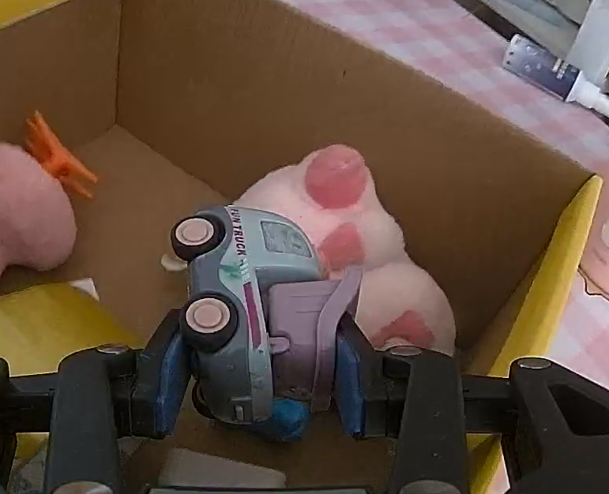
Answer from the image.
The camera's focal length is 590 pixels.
**Question:** Which is the more faraway one, the spot at (74, 309) or the grey toy truck located at (249, 293)?
A) the spot at (74, 309)
B) the grey toy truck located at (249, 293)
**Answer:** A

**Question:** Find the depth of the spot at (157, 141).
A) 0.143 metres
B) 0.311 metres
**Answer:** B

**Question:** Can you see whether the spot at (603, 150) or the spot at (231, 293) is farther from the camera?
A) the spot at (231, 293)
B) the spot at (603, 150)
**Answer:** B

**Question:** Is the spot at (199, 178) nearer the camera than the spot at (183, 58) is?
A) Yes
B) No
**Answer:** B

**Question:** Tell me how far into the scene the spot at (99, 435) sits, measured from the camera.
A) 0.070 metres
B) 0.146 metres
**Answer:** A

**Question:** Judging from the image, how far is the spot at (157, 141) from the grey toy truck located at (249, 293)?
A) 0.285 metres
B) 0.400 metres
C) 0.203 metres
**Answer:** C

